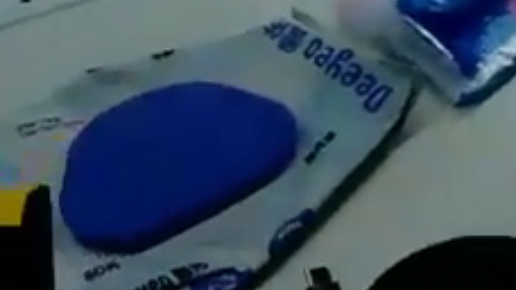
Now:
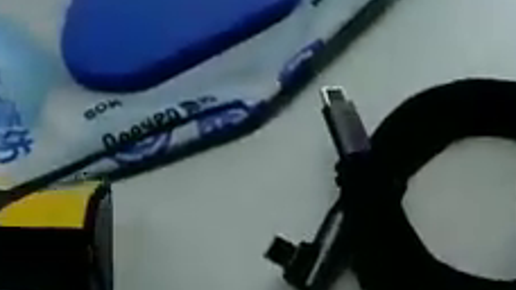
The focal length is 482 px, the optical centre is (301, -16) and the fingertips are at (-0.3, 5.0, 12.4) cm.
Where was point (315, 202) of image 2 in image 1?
out of view
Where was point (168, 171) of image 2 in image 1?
out of view
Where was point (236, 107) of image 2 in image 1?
[228, 273]
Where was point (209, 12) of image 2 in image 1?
[202, 172]
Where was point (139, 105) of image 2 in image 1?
[135, 268]
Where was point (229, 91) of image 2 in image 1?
[221, 258]
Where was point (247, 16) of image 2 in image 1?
[240, 177]
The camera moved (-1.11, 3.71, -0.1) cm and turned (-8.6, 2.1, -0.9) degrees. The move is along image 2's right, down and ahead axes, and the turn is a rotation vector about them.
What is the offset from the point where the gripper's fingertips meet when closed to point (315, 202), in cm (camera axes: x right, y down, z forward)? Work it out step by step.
Same point in image 1: out of view, so can't triangulate
Estimated depth ~ 13.8 cm
Right of the camera ~ 0.4 cm
Down from the camera ~ 6.7 cm
From the fingertips = (right, down, depth) - fingertips = (0.4, 6.7, 13.8) - (-0.3, 5.0, 12.4) = (0.7, 1.7, 1.4) cm
Between the fingers? maybe
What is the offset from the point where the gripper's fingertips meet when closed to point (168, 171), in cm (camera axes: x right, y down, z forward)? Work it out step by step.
Same point in image 1: out of view, so can't triangulate
Estimated depth ~ 14.3 cm
Right of the camera ~ -4.3 cm
Down from the camera ~ 6.0 cm
From the fingertips = (right, down, depth) - fingertips = (-4.3, 6.0, 14.3) - (-0.3, 5.0, 12.4) = (-4.0, 1.0, 1.9) cm
Between the fingers? no
